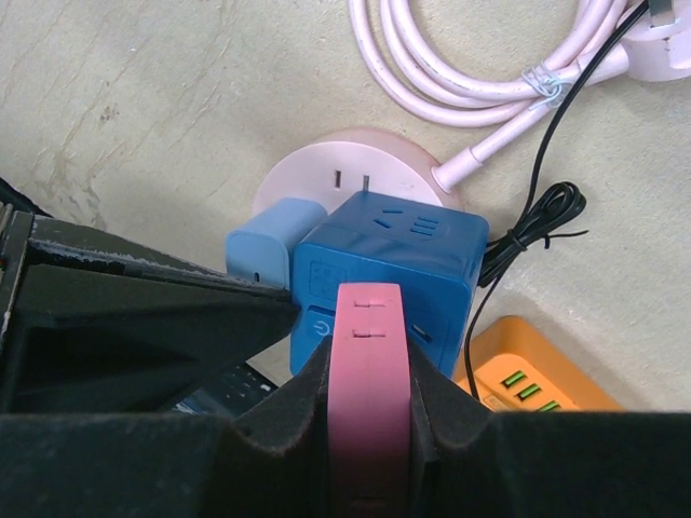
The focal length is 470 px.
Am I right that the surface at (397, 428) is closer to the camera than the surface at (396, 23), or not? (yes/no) yes
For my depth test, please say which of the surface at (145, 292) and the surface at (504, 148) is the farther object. surface at (504, 148)
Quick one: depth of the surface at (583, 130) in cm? 18.7
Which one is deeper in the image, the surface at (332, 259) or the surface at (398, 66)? surface at (398, 66)
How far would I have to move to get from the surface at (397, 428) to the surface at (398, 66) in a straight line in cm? 16.2
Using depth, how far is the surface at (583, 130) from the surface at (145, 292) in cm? 17.4
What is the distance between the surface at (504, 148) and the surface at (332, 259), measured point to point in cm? 10.0
